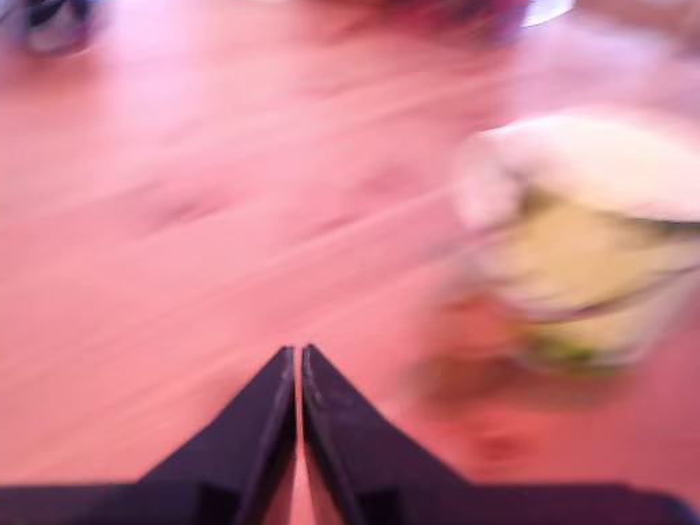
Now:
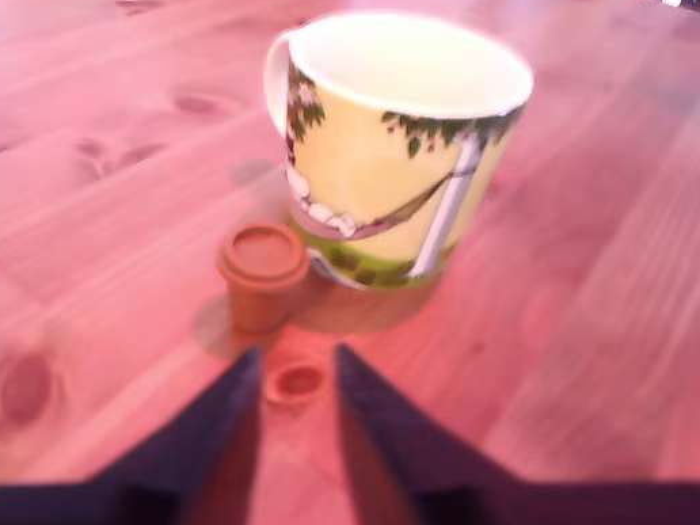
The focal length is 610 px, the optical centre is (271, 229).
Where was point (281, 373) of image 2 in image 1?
[476, 439]
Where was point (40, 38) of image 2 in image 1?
[242, 116]
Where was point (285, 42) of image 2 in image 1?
[488, 138]
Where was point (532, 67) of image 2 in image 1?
out of view
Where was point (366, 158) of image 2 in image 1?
[578, 249]
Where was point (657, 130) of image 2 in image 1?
out of view
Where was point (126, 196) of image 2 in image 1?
[325, 259]
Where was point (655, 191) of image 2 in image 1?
out of view
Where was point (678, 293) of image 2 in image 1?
out of view
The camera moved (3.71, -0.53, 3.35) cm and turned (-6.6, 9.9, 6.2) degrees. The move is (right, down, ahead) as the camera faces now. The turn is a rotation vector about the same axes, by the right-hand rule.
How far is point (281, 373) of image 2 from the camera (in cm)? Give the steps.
Match in image 1: (476, 439)
Lens distortion: small
Without the rotation = (476, 439) rotated by (6.6, -9.9, -6.2) degrees = (376, 340)
Disparity in x = 376 − 281 = 95 px
Pixels from centre = 376 − 271 = 105 px
Depth = (focal length × move right − pixels from centre × move ahead) / disparity = (610 × 3.71 − 105 × 3.35) / 95 = (2263.1 − 351.75) / 95 = 1911.35 / 95 = 20.1 cm
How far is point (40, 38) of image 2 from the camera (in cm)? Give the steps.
Match in image 1: (242, 116)
Lens distortion: small
Without the rotation = (242, 116) rotated by (6.6, -9.9, -6.2) degrees = (115, 47)
Disparity in x = 115 − 40 = 75 px
Pixels from centre = 115 − 271 = -156 px
Depth = (focal length × move right − pixels from centre × move ahead) / disparity = (610 × 3.71 − (-156) × 3.35) / 75 = (2263.1 − (-522.6)) / 75 = 2785.7 / 75 = 37.1 cm
